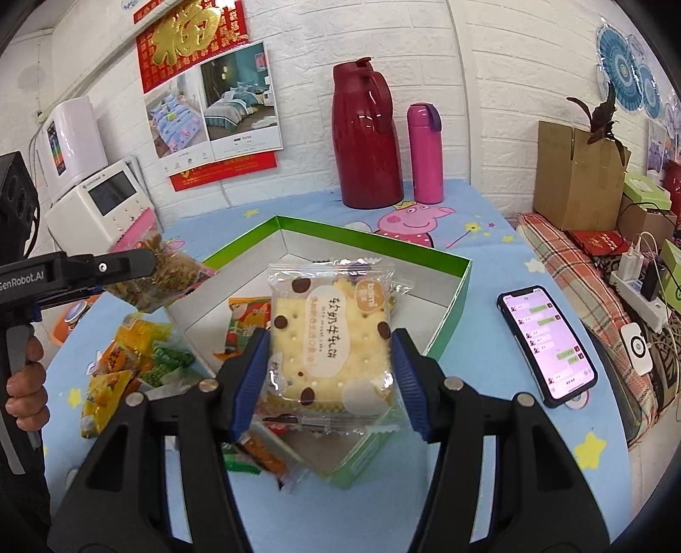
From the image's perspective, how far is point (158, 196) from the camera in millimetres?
698

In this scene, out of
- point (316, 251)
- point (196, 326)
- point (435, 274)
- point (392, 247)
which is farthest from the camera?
point (316, 251)

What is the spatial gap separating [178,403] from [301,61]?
0.636m

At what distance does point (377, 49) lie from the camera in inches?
16.33

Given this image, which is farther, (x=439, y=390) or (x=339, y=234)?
(x=339, y=234)

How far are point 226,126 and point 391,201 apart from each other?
0.435 m

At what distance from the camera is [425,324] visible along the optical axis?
0.807ft

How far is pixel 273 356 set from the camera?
11.0 cm

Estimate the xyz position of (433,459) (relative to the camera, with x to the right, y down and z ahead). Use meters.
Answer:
(0.076, 0.139, 0.141)

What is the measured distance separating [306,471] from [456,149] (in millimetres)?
657

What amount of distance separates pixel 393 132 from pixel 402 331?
445 millimetres

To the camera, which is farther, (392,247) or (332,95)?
(332,95)

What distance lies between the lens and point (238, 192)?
66.8cm

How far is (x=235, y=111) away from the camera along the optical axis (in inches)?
20.38

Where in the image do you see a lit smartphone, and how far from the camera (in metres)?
[547,345], 0.174 metres

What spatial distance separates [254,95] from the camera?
49.2cm

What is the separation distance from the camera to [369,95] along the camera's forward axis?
1.312ft

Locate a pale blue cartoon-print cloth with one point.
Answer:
(490, 213)

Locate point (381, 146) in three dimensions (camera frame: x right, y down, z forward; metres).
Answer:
(0.097, -0.225, 0.442)
